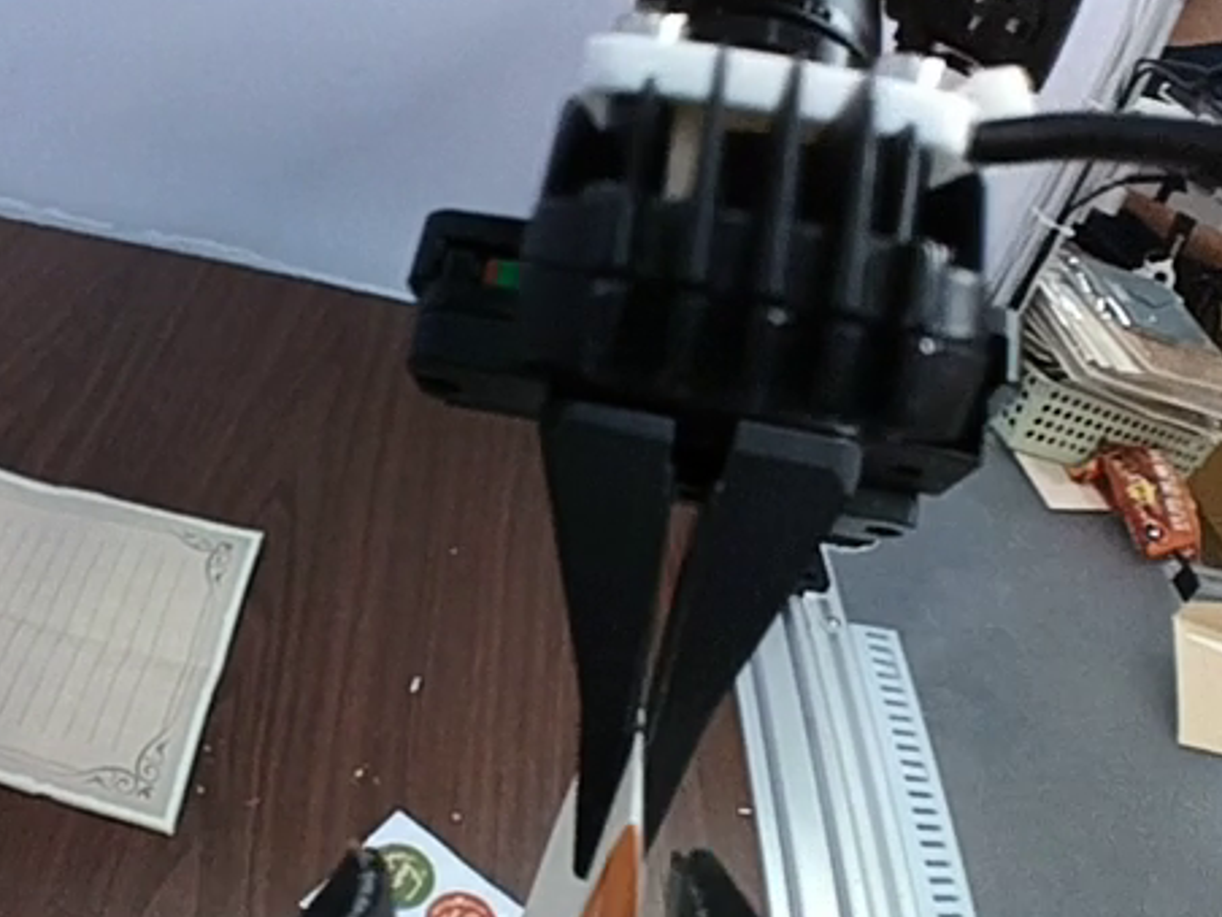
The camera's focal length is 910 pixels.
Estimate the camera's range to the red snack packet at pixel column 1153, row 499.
73.1 cm

